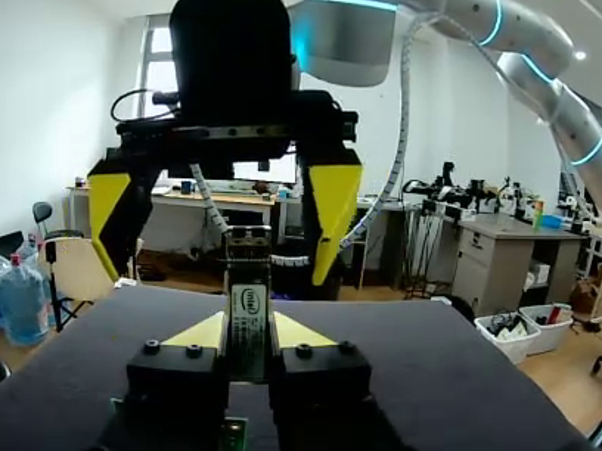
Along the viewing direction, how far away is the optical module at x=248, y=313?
0.4 ft
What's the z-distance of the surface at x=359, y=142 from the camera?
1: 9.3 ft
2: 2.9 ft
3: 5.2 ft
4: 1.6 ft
1: 9.3 ft
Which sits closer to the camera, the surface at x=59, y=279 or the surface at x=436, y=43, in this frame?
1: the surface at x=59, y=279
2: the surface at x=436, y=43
1: the surface at x=59, y=279
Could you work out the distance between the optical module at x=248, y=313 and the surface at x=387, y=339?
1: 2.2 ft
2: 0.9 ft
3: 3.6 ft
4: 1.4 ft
4: 1.4 ft
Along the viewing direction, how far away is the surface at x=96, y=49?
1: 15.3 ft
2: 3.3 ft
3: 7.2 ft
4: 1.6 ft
3: 7.2 ft
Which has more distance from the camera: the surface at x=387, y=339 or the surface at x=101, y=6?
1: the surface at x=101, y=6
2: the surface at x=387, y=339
1: the surface at x=101, y=6
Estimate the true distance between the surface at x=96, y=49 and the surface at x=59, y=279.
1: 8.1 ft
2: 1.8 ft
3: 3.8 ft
1: 8.1 ft
